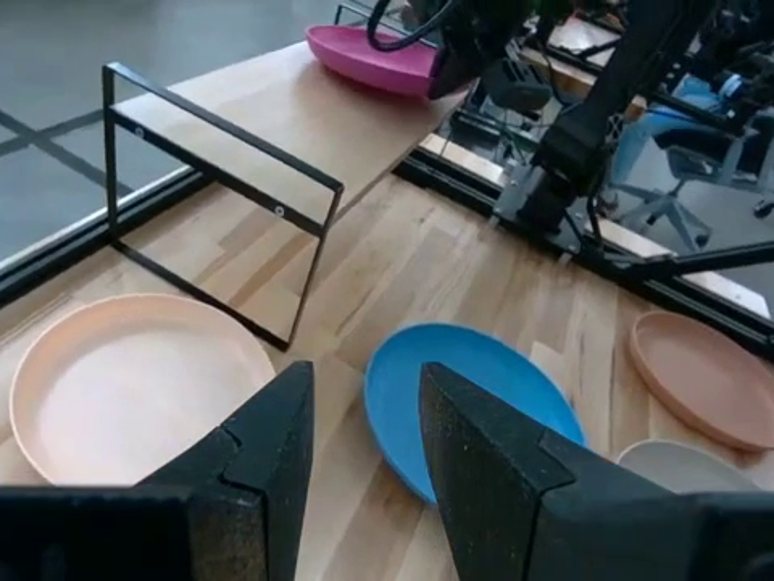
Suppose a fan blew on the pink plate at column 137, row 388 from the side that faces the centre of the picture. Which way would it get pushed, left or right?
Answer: left
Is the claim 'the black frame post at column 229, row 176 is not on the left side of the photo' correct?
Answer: no
